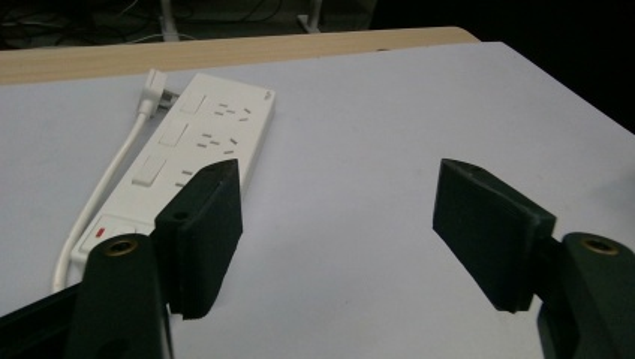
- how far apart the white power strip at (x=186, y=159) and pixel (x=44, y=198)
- 4.2 inches
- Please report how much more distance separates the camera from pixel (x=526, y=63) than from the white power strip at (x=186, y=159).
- 12.2 inches
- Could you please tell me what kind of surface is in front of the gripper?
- It is a flat, pale white or light grey surface with a light wood-coloured strip along its far side.
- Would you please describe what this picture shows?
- The picture shows a white power strip with its cord and plug lying on a pale tabletop, with the two dark jaws of an open gripper in the foreground.
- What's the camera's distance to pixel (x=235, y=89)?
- 12.8 inches
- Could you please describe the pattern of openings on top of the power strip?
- The top has groups of small, dark slots set at different angles, repeated along its length.
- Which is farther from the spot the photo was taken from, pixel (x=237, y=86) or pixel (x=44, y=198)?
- Pixel (x=237, y=86)
